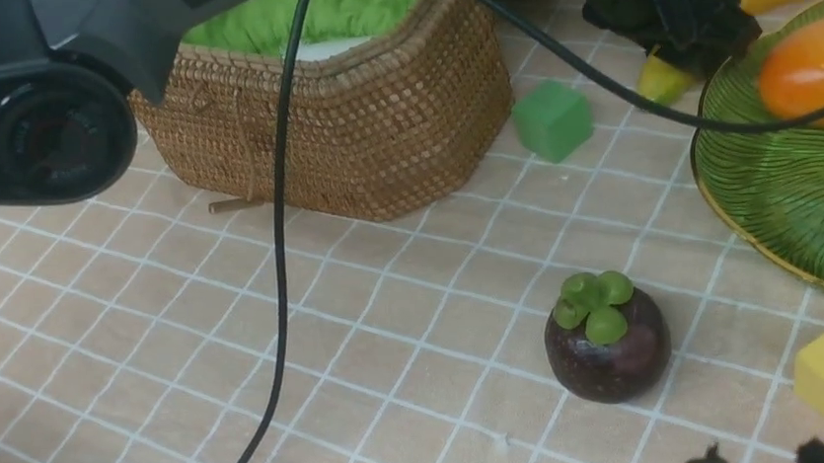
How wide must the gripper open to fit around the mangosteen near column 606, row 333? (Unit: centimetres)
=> 6.1 centimetres
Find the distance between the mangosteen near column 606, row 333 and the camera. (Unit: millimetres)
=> 435 millimetres
